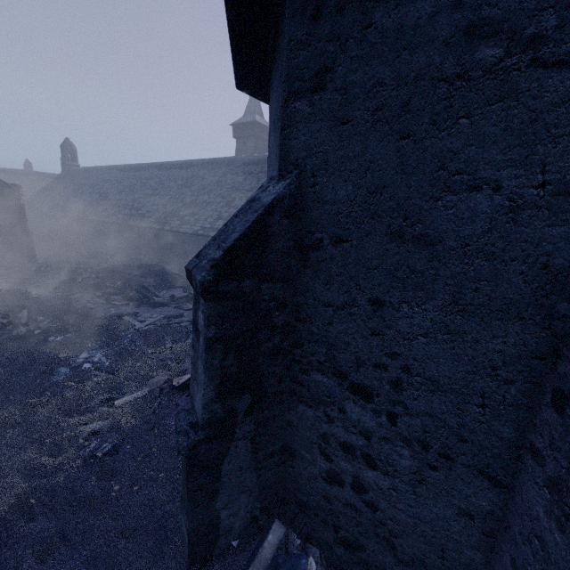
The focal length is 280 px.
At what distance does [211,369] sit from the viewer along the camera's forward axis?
9.68 ft

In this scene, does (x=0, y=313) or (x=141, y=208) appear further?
(x=141, y=208)

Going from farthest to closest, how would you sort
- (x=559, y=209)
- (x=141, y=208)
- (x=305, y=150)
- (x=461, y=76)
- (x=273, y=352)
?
(x=141, y=208), (x=273, y=352), (x=305, y=150), (x=461, y=76), (x=559, y=209)

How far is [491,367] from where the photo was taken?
234cm

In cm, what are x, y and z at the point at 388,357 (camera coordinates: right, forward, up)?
(102, 281, -72)

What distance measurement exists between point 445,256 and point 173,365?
25.8ft

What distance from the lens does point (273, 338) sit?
3.28m

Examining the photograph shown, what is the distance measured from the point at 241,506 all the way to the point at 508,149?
4693mm

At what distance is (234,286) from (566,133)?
108 inches

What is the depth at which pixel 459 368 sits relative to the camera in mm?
2477

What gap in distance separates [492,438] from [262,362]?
2.23 m

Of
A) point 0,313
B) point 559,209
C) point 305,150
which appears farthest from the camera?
point 0,313

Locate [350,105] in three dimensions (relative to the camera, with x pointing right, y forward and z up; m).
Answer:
(0.59, 2.58, 1.62)

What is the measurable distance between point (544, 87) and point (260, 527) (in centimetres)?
553

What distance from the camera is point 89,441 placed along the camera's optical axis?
221 inches

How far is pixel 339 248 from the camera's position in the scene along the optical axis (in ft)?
9.46

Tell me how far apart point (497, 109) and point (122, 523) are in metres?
6.21

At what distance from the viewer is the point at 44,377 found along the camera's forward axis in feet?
24.0

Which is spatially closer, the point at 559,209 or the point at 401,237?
the point at 559,209

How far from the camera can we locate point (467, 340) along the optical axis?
2.40m

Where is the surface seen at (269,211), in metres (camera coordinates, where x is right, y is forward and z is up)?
(-0.16, 2.86, 0.74)

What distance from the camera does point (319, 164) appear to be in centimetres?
284
